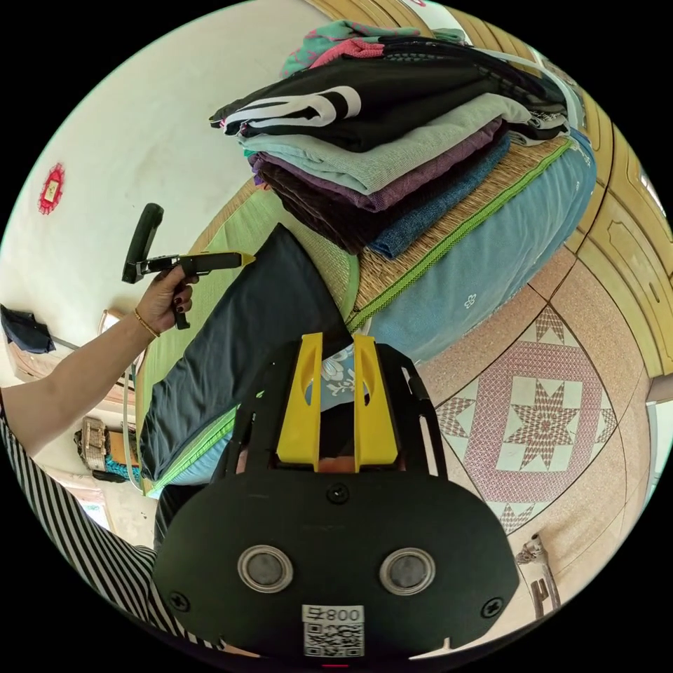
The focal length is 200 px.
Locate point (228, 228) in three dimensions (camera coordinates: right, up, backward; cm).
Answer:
(-47.2, 48.2, -68.4)

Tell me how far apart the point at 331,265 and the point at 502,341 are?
2.891ft

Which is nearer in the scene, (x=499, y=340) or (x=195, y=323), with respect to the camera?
(x=195, y=323)

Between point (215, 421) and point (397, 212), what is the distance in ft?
1.721

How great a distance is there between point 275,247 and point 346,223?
0.782ft

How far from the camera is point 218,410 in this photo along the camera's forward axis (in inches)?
14.55

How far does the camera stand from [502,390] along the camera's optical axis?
685 mm

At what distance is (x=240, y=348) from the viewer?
0.378 metres

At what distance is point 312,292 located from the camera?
1.071ft

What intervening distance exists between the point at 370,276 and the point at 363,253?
0.166 feet

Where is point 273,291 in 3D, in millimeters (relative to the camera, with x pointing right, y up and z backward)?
(-130, 100, -374)

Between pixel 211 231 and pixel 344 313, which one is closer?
pixel 344 313

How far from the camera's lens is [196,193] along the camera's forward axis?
0.729 metres

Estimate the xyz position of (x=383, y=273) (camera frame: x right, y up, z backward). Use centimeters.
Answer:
(6.7, 10.1, -27.9)

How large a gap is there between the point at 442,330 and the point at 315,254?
0.956 ft

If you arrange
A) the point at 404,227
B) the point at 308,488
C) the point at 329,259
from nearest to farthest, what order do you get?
1. the point at 308,488
2. the point at 404,227
3. the point at 329,259

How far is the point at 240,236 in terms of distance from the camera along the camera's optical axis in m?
0.581

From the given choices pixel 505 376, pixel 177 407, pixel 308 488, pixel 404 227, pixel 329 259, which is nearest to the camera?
pixel 308 488

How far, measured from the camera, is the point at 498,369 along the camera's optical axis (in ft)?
2.350

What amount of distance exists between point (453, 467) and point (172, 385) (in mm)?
1183

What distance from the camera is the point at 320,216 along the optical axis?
0.847ft

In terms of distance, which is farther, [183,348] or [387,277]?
[183,348]

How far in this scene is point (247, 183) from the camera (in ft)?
2.700
